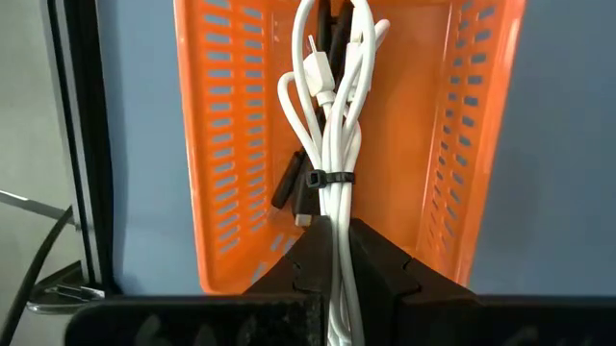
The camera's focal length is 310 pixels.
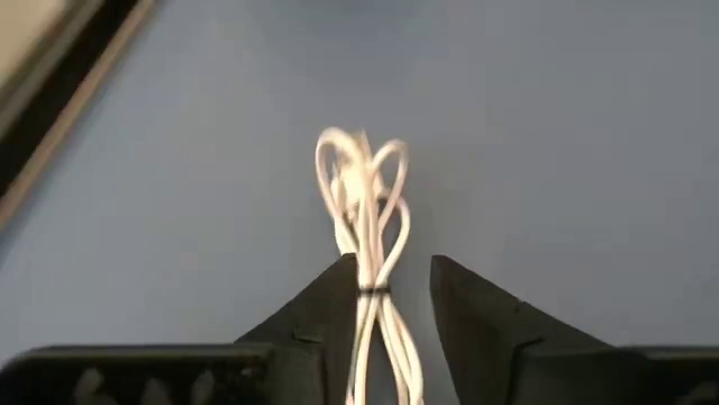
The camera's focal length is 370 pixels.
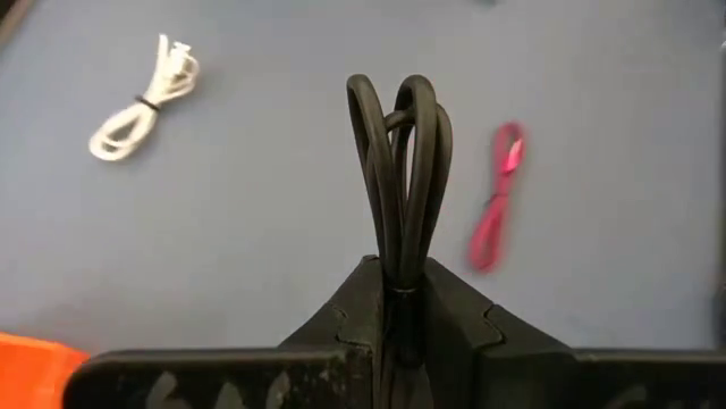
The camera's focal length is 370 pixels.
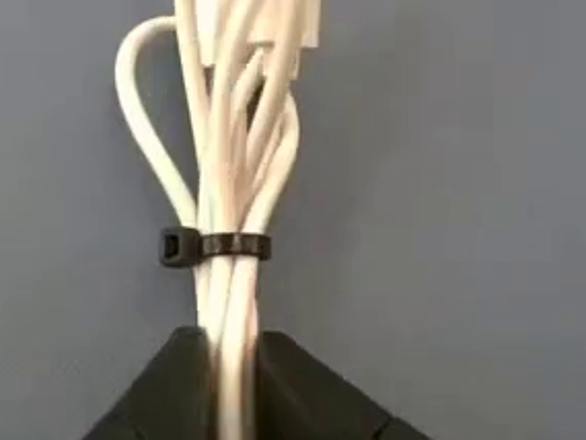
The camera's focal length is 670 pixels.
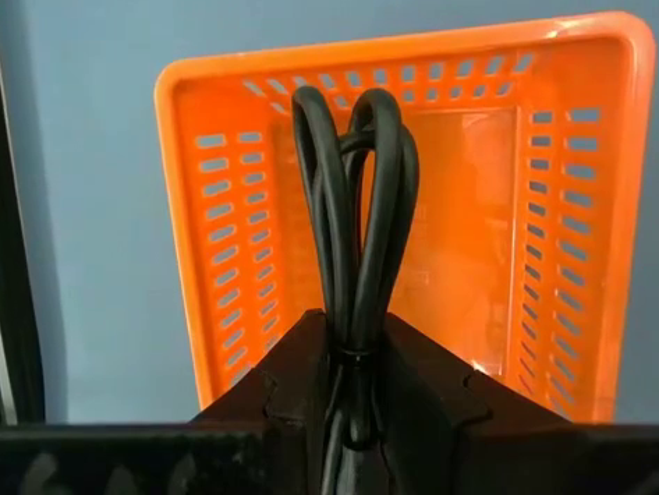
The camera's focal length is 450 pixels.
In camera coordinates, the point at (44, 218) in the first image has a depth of 10 inches.
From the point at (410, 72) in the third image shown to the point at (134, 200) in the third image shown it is 12 inches.
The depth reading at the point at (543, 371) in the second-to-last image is 5 inches.
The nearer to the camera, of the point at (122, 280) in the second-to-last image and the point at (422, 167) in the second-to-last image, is the point at (122, 280) in the second-to-last image.
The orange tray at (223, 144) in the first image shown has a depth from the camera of 6 inches.
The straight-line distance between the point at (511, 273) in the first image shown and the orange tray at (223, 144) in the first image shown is 6 inches.
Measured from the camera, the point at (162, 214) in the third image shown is 12 inches away.
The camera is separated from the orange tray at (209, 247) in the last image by 5 inches.
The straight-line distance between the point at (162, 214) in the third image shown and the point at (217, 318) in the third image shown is 4 inches.
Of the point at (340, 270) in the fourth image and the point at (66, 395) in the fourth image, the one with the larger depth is the point at (340, 270) in the fourth image.
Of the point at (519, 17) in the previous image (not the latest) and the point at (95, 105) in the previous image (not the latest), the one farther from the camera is the point at (519, 17) in the previous image (not the latest).
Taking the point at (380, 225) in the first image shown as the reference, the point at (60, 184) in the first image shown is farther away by 2 inches.
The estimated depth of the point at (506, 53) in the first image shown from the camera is 4 inches.
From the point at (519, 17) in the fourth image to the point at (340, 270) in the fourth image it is 3 inches.
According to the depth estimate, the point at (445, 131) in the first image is 5 inches from the camera.
